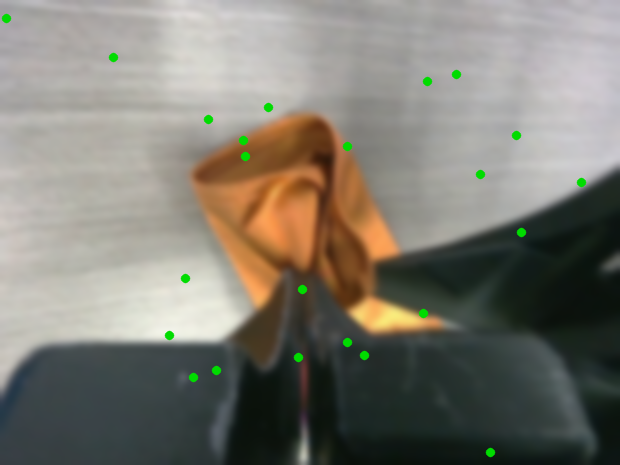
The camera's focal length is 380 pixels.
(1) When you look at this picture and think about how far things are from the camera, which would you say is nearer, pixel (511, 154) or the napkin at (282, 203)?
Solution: the napkin at (282, 203)
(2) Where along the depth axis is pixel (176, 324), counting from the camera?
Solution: about 18.4 centimetres
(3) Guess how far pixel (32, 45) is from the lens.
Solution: about 12.9 centimetres
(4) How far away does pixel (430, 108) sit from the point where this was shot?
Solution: about 20.6 centimetres
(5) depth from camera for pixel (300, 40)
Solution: about 16.5 centimetres
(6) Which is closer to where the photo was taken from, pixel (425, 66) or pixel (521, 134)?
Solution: pixel (425, 66)
